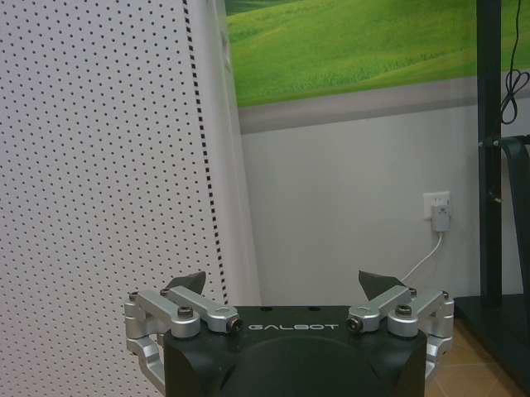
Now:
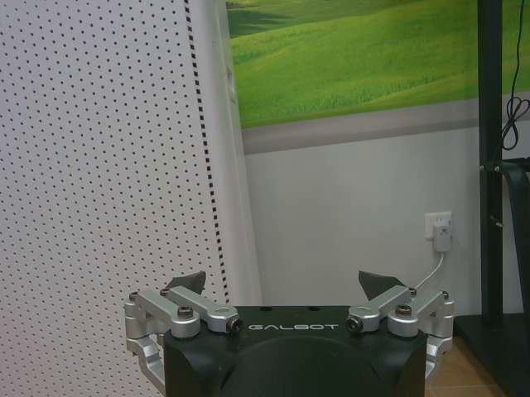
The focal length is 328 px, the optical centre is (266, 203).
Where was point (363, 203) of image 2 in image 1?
[361, 183]
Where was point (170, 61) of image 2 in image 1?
[163, 16]
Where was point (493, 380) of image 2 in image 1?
[492, 359]
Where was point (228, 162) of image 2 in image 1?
[223, 124]
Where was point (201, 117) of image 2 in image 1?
[195, 75]
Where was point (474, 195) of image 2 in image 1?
[473, 174]
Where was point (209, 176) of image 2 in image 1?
[203, 136]
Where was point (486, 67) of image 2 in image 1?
[485, 40]
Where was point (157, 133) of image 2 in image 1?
[150, 90]
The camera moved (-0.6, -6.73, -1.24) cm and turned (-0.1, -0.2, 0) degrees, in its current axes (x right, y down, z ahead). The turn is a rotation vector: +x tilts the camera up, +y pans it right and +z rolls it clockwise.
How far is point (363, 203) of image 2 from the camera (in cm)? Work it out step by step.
In image 1: (361, 183)
Lens distortion: small
Without the rotation = (361, 183) rotated by (0.1, 0.2, 0) degrees = (362, 182)
Parallax in y = 182 − 203 = -21 px
Pixels from centre = 182 − 203 = -21 px
Depth = (focal length × move down − pixels from centre × move ahead) ÷ parallax = (328 × (-6.73) − (-21) × (-1.24)) ÷ (-21) = (-2207.44 − 26.04) ÷ (-21) = -2233.48 ÷ (-21) = 106.4 cm
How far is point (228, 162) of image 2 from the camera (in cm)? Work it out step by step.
In image 1: (223, 124)
Lens distortion: small
Without the rotation = (223, 124) rotated by (0.1, 0.2, 0) degrees = (224, 123)
Parallax in y = 123 − 162 = -39 px
Pixels from centre = 123 − 203 = -80 px
Depth = (focal length × move down − pixels from centre × move ahead) ÷ parallax = (328 × (-6.73) − (-80) × (-1.24)) ÷ (-39) = (-2207.44 − 99.2) ÷ (-39) = -2306.64 ÷ (-39) = 59.1 cm
